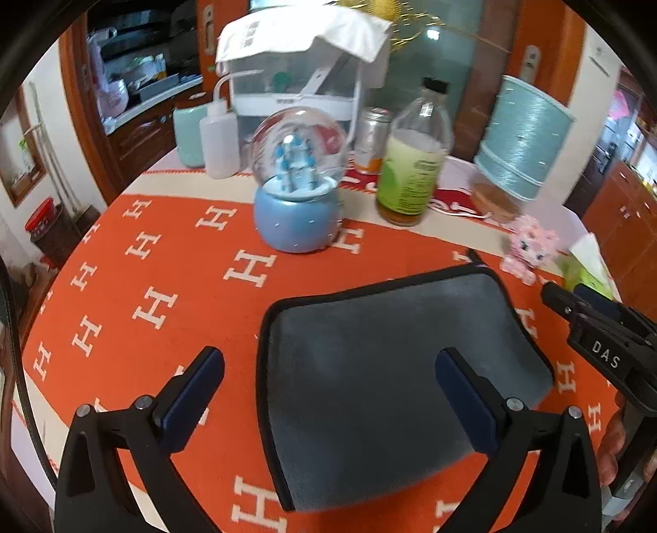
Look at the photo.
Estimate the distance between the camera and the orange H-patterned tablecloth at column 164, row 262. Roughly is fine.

268 mm

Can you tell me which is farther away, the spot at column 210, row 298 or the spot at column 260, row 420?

The spot at column 210, row 298

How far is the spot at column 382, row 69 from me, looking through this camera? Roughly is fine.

386 mm

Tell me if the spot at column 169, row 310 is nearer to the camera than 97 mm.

Nope

